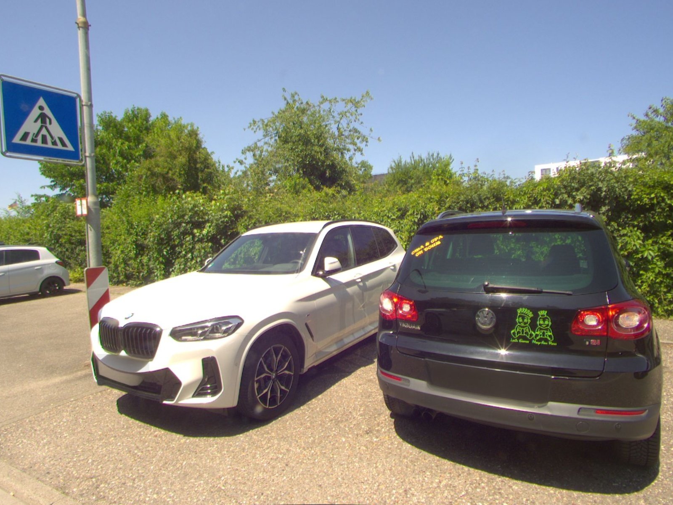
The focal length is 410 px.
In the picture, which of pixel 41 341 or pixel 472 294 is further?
pixel 41 341

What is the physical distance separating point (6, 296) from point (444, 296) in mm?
12231

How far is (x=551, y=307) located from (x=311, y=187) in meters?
12.1

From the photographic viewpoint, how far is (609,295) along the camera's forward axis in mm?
2302

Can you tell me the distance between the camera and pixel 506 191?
24.8ft

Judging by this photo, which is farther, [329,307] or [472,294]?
[329,307]

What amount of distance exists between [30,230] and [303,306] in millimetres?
17805

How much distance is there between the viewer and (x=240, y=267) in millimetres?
5267

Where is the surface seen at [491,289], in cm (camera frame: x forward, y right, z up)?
(244, 90, -21)

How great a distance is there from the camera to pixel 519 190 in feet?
24.5

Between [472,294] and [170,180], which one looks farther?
[170,180]

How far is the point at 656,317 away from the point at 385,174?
1082 inches

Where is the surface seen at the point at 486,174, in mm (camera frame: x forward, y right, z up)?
(7929, 2818, 1420)

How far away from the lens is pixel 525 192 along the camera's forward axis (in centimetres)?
735

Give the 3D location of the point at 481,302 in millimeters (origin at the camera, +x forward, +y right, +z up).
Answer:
(2465, 855, -283)

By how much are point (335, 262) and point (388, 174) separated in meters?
25.7

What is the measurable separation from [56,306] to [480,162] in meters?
9.90

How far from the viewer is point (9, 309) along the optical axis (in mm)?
9349

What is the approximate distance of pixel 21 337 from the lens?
21.8 feet

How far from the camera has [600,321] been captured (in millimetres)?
2284

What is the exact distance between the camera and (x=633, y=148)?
9642 millimetres

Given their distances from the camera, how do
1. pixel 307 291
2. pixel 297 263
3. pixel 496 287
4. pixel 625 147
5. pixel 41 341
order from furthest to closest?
pixel 625 147 > pixel 41 341 > pixel 297 263 > pixel 307 291 > pixel 496 287

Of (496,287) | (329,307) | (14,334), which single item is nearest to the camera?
(496,287)
